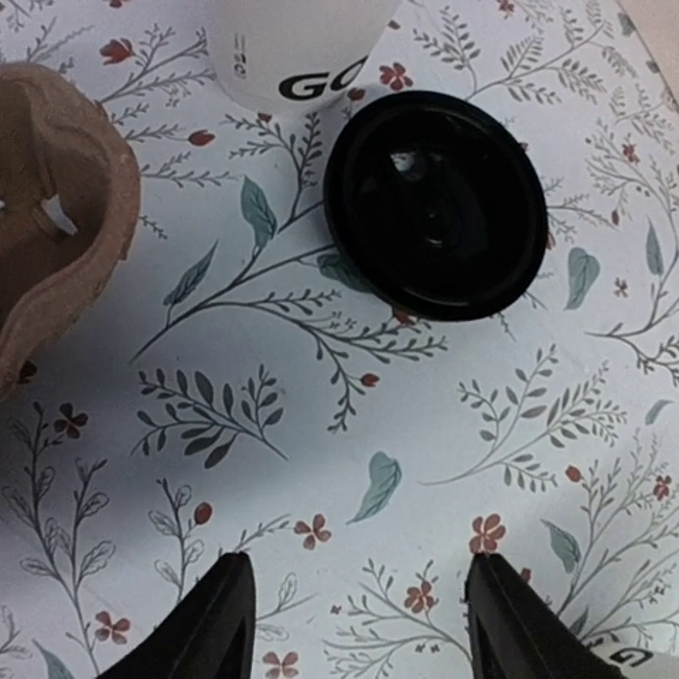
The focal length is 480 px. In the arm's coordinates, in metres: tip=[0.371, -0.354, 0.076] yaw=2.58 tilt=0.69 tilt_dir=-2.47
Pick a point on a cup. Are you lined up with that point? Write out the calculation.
Cup: pixel (287, 55)
Spot straight below the gripper: (311, 518)
Error right in the image ≈ -0.019 m
Error up in the image ≈ 0.150 m
Image right, in the arm's axes = (cos(yaw), sin(yaw)) = (cos(2.58), sin(2.58)) = (-0.846, 0.533)
Image up, in the arm's axes = (-sin(yaw), cos(yaw)) = (-0.533, -0.846)
Move = error right · image right + error up · image up = -0.019 · (-0.846, 0.533) + 0.150 · (-0.533, -0.846) = (-0.064, -0.137) m
Target = tip + move = (0.371, -0.354) + (-0.064, -0.137) = (0.307, -0.491) m
Length of the move = √((-0.064)² + (-0.137)²) = 0.151 m
Lined up (within 0.02 m)? 0.151 ≥ 0.02, so no
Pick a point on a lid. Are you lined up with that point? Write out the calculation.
Lid: pixel (436, 205)
Spot straight below the gripper: (311, 518)
Error right in the image ≈ 0.046 m
Error up in the image ≈ 0.118 m
Image right, in the arm's axes = (cos(yaw), sin(yaw)) = (cos(2.58), sin(2.58)) = (-0.846, 0.533)
Image up, in the arm's axes = (-sin(yaw), cos(yaw)) = (-0.533, -0.846)
Move = error right · image right + error up · image up = 0.046 · (-0.846, 0.533) + 0.118 · (-0.533, -0.846) = (-0.102, -0.075) m
Target = tip + move = (0.371, -0.354) + (-0.102, -0.075) = (0.269, -0.429) m
Length of the move = √((-0.102)² + (-0.075)²) = 0.127 m
Lined up (within 0.02 m)? 0.127 ≥ 0.02, so no
